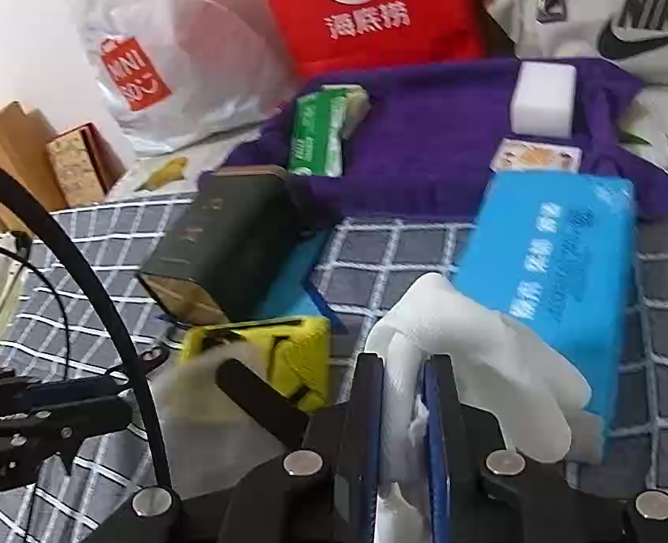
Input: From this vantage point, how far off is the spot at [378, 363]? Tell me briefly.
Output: Around 114 millimeters.
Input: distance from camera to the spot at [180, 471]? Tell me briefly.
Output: I'd estimate 259 millimeters.
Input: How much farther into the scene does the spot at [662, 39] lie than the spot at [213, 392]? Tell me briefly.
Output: Close to 64 millimeters.
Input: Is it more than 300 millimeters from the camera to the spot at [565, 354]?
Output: no
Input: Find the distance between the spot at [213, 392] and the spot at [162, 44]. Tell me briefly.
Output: Around 400 millimeters, point to point.
